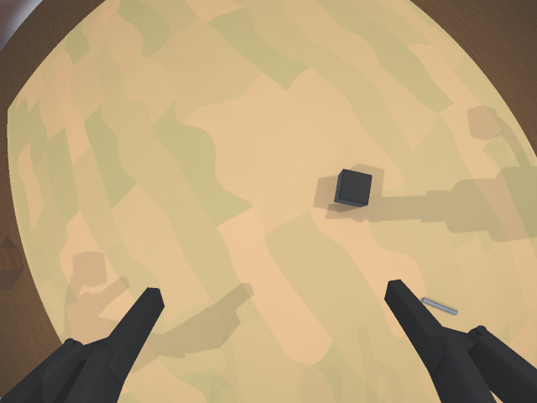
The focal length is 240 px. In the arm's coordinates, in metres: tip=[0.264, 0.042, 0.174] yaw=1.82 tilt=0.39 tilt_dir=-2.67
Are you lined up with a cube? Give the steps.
Cube: pixel (353, 188)
Spot straight below the gripper: (284, 264)
Offset right in the image: about 0.059 m
Offset up in the image: about 0.062 m
Image right, in the arm's axes = (cos(yaw), sin(yaw)) = (cos(1.82), sin(1.82)) = (-0.247, 0.969)
Image up, in the arm's axes = (-sin(yaw), cos(yaw)) = (-0.969, -0.247)
Move = offset right * image right + offset up * image up = 0.059 * (-0.247, 0.969) + 0.062 * (-0.969, -0.247) = (-0.075, 0.042) m
New position = tip + move = (0.264, 0.042) + (-0.075, 0.042) = (0.189, 0.084) m
Distance to move = sqrt((-0.075)^2 + 0.042^2) = 0.086 m
Lined up (within 0.02 m)? 0.086 >= 0.02, so no
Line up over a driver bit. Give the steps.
Driver bit: pixel (439, 306)
Spot straight below the gripper: (284, 264)
Offset right in the image: about 0.157 m
Offset up in the image: about -0.055 m
Image right, in the arm's axes = (cos(yaw), sin(yaw)) = (cos(1.82), sin(1.82)) = (-0.247, 0.969)
Image up, in the arm's axes = (-sin(yaw), cos(yaw)) = (-0.969, -0.247)
Move = offset right * image right + offset up * image up = 0.157 * (-0.247, 0.969) + (-0.055) * (-0.969, -0.247) = (0.015, 0.166) m
New position = tip + move = (0.264, 0.042) + (0.015, 0.166) = (0.279, 0.208) m
Distance to move = sqrt(0.015^2 + 0.166^2) = 0.167 m
Lined up before moving (within 0.02 m)? 0.167 >= 0.02, so no
